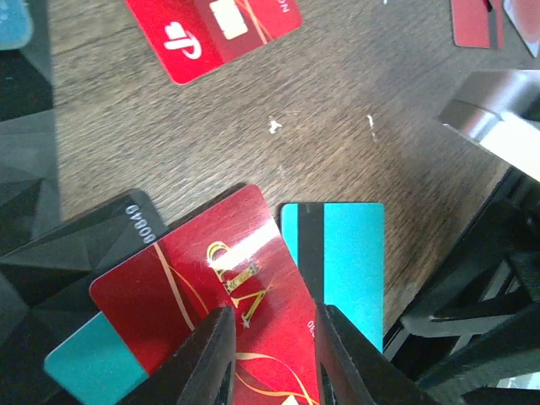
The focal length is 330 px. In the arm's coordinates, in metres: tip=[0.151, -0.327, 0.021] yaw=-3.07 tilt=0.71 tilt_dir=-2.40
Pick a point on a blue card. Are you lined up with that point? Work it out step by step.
Blue card: at (334, 240)
Going straight down, the gripper lands at: (255, 314)
Offset right in the image ≈ 0.036 m
Offset up in the image ≈ 0.021 m
Image right, in the arm's axes = (cos(yaw), sin(yaw)) = (cos(-3.07), sin(-3.07)) = (-0.997, -0.072)
Image up, in the arm's axes = (-sin(yaw), cos(yaw)) = (0.072, -0.997)
Move = offset right · image right + offset up · image up = 0.036 · (-0.997, -0.072) + 0.021 · (0.072, -0.997) = (-0.034, -0.024) m
Goal = tip + move = (0.151, -0.327) + (-0.034, -0.024) = (0.117, -0.351) m
Length of the move = √((-0.034)² + (-0.024)²) = 0.042 m
Lined up (within 0.02 m)? 0.042 ≥ 0.02, so no
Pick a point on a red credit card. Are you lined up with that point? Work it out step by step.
Red credit card: at (196, 35)
Going straight down, the gripper lands at: (255, 314)
Offset right in the image ≈ -0.017 m
Offset up in the image ≈ 0.083 m
Image right, in the arm's axes = (cos(yaw), sin(yaw)) = (cos(-3.07), sin(-3.07)) = (-0.997, -0.072)
Image up, in the arm's axes = (-sin(yaw), cos(yaw)) = (0.072, -0.997)
Move = offset right · image right + offset up · image up = -0.017 · (-0.997, -0.072) + 0.083 · (0.072, -0.997) = (0.023, -0.082) m
Goal = tip + move = (0.151, -0.327) + (0.023, -0.082) = (0.174, -0.409) m
Length of the move = √(0.023² + (-0.082)²) = 0.085 m
Lined up (within 0.02 m)? 0.085 ≥ 0.02, so no
